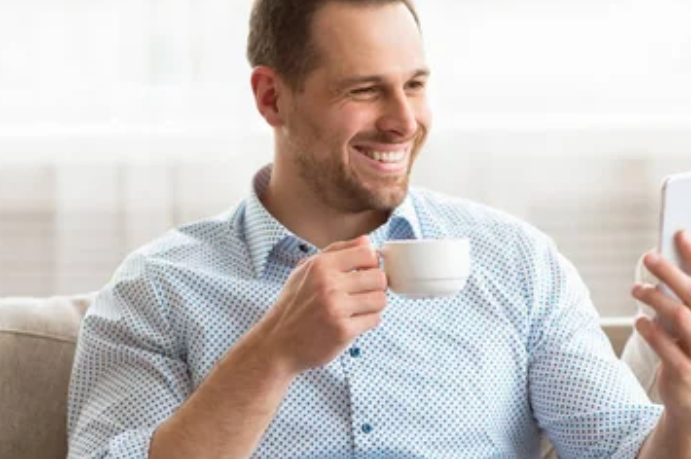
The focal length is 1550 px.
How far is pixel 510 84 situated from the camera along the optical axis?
137 inches

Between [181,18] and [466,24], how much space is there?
24.9 inches

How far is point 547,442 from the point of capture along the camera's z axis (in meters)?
2.16

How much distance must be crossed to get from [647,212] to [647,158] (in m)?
0.12

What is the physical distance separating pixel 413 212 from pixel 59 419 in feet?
1.78

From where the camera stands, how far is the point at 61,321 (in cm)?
214

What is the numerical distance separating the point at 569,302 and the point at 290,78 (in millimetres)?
469

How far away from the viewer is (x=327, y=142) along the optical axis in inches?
78.5

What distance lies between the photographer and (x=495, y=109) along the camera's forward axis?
3.48 metres

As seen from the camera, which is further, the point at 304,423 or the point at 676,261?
the point at 304,423

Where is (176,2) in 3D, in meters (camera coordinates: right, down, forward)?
(-0.38, -0.50, 3.47)

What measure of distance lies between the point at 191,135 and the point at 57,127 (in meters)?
0.31

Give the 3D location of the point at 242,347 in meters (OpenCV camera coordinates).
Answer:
(-0.11, 0.13, 1.71)

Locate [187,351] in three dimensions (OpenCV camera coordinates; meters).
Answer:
(-0.20, 0.15, 1.95)

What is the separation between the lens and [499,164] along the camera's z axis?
3487mm

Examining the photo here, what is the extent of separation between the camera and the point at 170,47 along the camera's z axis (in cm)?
349

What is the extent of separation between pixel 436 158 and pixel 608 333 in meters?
1.23

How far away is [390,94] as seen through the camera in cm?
198

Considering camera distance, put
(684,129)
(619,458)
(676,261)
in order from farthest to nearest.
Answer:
(684,129) → (619,458) → (676,261)

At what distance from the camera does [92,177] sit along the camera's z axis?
354 cm

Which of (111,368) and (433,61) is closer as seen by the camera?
(111,368)

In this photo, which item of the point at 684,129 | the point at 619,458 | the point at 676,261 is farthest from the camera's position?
the point at 684,129
